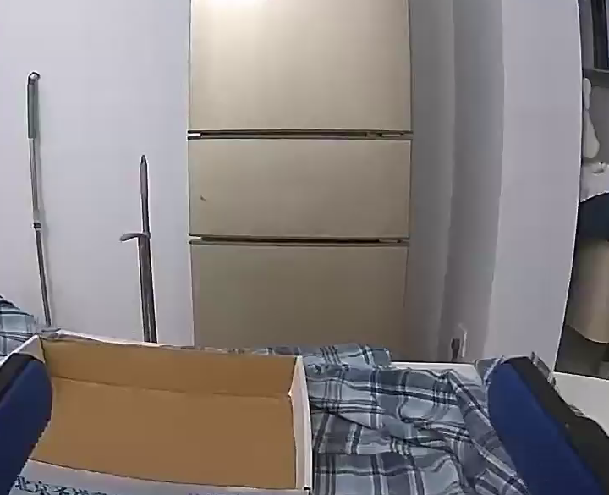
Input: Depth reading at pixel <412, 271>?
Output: 177 centimeters
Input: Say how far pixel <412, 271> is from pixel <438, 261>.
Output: 10 centimeters
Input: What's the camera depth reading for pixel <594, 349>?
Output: 174 centimeters
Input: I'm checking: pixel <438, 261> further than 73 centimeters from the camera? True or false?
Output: true
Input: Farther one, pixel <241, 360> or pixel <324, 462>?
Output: pixel <241, 360>
